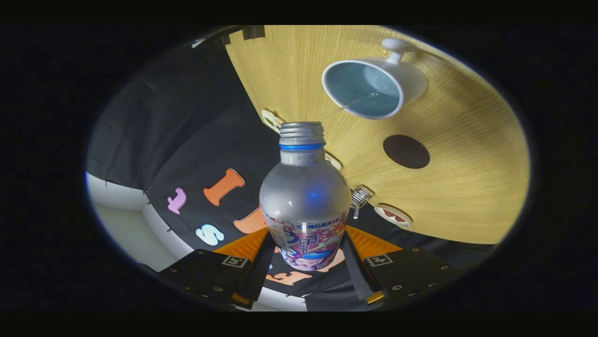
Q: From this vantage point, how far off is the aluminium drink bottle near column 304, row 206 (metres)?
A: Approximately 0.081 m.
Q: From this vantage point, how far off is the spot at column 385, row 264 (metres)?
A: Approximately 0.060 m.
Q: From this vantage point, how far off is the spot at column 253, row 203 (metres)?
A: Approximately 0.671 m.
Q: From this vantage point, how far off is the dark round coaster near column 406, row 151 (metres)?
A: Approximately 0.191 m.
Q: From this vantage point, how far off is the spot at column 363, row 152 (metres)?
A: Approximately 0.281 m.
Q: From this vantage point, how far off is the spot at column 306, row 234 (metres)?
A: Approximately 0.088 m.
